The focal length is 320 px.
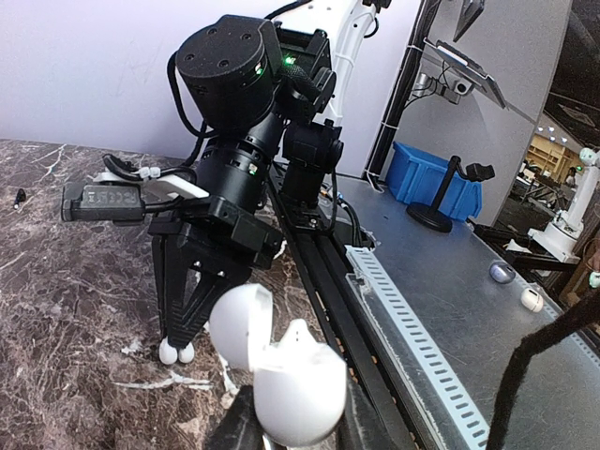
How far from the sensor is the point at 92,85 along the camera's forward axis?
21.14 inches

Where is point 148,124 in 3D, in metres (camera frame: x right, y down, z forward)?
(-0.304, -0.217, 0.611)

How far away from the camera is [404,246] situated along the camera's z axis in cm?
51.4

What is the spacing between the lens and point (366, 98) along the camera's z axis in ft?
2.291

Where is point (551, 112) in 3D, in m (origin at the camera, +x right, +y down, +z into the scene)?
(3.573, -1.567, 3.234)

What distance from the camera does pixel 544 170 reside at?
3.457m

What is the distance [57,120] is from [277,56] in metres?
0.617

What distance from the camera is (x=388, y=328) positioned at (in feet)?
1.043

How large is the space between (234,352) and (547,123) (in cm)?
500.3

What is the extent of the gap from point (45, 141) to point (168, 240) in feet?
2.027

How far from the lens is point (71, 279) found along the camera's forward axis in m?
0.251

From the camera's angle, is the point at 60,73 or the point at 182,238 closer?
the point at 182,238

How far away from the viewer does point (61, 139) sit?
1.866 feet

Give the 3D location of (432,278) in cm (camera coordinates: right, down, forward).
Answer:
(20.5, 7.6, 43.7)

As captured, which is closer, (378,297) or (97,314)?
(97,314)

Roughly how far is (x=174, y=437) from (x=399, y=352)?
219mm

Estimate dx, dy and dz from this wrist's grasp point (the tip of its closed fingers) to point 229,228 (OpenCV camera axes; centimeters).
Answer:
(-4.2, -5.3, 10.6)

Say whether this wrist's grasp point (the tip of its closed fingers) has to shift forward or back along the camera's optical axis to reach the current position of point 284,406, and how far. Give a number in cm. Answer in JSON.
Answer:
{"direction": "back", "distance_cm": 2.6}

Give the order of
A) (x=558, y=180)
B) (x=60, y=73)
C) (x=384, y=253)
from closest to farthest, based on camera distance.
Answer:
(x=384, y=253) → (x=60, y=73) → (x=558, y=180)

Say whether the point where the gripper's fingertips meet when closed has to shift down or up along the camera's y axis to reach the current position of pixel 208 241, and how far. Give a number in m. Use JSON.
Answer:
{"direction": "up", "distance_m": 0.044}

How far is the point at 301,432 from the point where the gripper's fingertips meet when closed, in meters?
0.027

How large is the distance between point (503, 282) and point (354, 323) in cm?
35.2

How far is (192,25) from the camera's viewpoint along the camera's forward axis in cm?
53.5

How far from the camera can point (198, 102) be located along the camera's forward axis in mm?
193

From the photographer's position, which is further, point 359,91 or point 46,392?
point 359,91

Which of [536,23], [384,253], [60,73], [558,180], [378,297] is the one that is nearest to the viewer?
[378,297]
